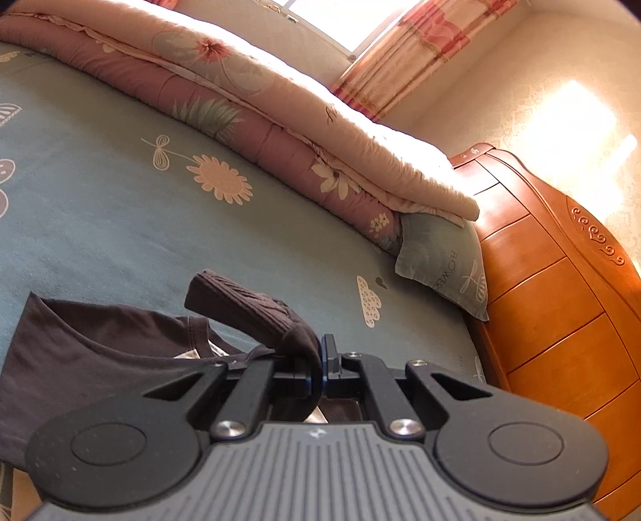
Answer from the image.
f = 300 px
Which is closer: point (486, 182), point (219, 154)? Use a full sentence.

Of point (486, 182) and point (219, 154), the one in front from the camera's view is point (219, 154).

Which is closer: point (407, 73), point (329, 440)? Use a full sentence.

Of point (407, 73) and point (329, 440), the one in front from the camera's view is point (329, 440).

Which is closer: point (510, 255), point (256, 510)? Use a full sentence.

Of point (510, 255) and point (256, 510), the one in front from the camera's view is point (256, 510).

